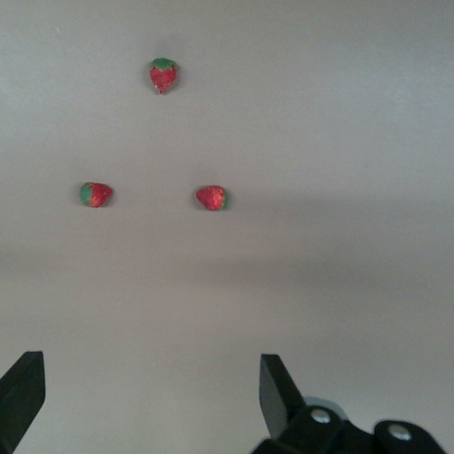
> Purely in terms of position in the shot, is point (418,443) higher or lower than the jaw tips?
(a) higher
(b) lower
b
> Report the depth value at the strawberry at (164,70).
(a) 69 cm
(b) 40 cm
b
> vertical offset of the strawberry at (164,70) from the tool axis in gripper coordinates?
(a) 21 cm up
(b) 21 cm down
a
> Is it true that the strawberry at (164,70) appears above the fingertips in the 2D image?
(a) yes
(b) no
a
